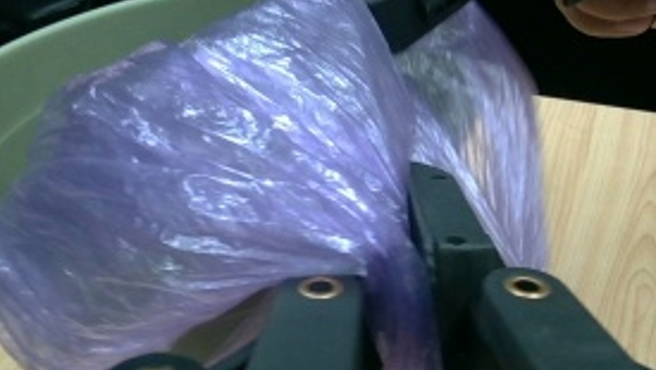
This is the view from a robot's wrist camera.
depth from camera for the spot at pixel column 568, row 122
Use inches. 19.4 inches
What depth does the camera see the spot at pixel column 635, row 294 at, in inches? 12.9 inches
So is the spot at pixel column 335, row 349 further from the camera than 5 inches, would you say? no
For this image, determine the depth of the spot at pixel column 375, row 208. Use inches. 3.7 inches
Compute the depth of the spot at pixel column 461, row 356 in camera coordinates. Use inches. 3.3 inches
For this image, determine the depth of the spot at pixel column 67, row 13. Use inches. 70.1 inches
Depth estimate for the spot at pixel column 289, row 347, please. Use inches. 2.4 inches
